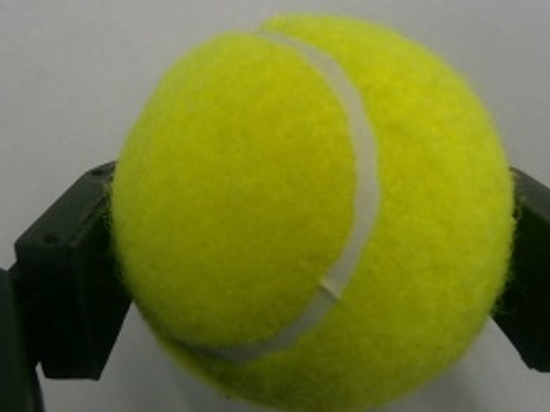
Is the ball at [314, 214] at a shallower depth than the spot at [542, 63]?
Yes.
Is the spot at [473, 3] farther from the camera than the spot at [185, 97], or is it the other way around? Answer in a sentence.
From the camera's viewpoint, the farther of the spot at [473, 3] and the spot at [185, 97] is the spot at [473, 3].
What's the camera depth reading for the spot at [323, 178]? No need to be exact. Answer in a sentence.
From the look of it, the spot at [323, 178] is 60 millimeters from the camera.
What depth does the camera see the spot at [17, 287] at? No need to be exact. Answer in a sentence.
From the lens, the spot at [17, 287] is about 70 millimeters away.
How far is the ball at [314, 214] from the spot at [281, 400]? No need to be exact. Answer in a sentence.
A straight line from the ball at [314, 214] to the spot at [281, 400] would be 29 millimeters long.
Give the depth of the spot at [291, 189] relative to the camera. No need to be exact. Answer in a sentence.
The spot at [291, 189] has a depth from the camera of 61 millimeters.
